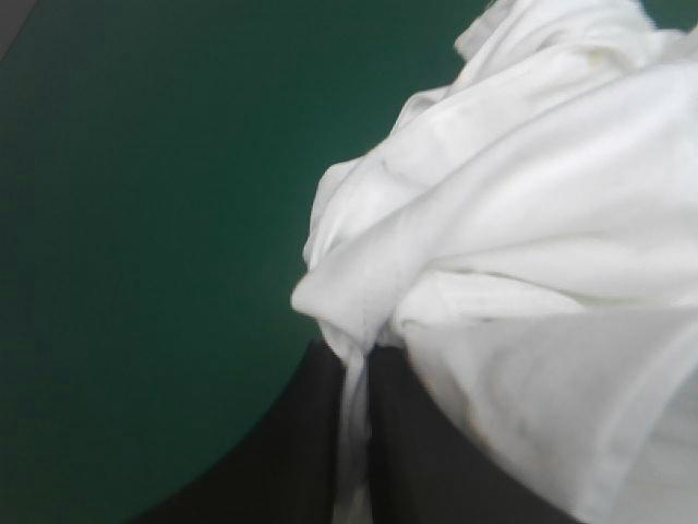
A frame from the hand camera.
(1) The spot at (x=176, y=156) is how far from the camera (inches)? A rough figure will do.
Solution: Approximately 13 inches
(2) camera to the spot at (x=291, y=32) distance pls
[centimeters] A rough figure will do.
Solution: Approximately 30 centimeters
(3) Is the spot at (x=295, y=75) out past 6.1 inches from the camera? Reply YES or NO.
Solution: YES
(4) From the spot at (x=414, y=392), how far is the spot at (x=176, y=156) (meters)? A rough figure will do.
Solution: Approximately 0.27 meters
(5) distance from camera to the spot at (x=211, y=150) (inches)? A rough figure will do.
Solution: Approximately 12 inches
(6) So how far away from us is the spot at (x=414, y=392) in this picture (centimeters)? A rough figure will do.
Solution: Approximately 9 centimeters
